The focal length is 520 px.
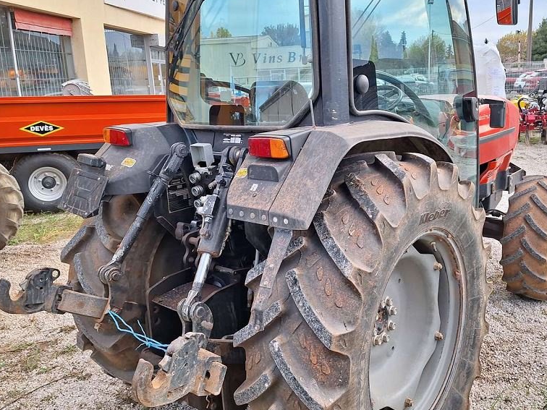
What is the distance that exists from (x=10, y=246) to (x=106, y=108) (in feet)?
7.99

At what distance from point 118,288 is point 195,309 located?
72cm

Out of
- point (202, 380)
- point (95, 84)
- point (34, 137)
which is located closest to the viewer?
point (202, 380)

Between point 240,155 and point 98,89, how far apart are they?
1123 cm

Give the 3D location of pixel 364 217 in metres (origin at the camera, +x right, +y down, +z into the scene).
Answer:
(0.32, 0.04, 1.81)

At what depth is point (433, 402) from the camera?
7.50 feet

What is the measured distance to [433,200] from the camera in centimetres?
202

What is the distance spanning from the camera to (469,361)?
7.84ft

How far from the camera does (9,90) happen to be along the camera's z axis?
10437mm

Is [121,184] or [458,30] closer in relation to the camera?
[121,184]

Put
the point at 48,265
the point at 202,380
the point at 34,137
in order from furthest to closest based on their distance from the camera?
the point at 34,137
the point at 48,265
the point at 202,380

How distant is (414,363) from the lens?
2.36 m

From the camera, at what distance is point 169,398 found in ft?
5.56

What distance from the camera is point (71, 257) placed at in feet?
8.97

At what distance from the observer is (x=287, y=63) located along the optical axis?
2.18 m

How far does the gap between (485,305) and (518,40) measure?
67578 millimetres

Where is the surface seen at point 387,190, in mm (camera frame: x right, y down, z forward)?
(422, -54, 1889)

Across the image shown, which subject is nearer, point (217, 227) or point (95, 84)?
point (217, 227)

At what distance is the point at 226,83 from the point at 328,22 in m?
0.73

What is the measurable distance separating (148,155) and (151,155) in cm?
1

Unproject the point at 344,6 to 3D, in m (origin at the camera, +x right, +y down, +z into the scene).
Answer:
(0.28, -0.78, 2.00)

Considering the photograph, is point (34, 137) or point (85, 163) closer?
point (85, 163)

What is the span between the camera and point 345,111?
206cm
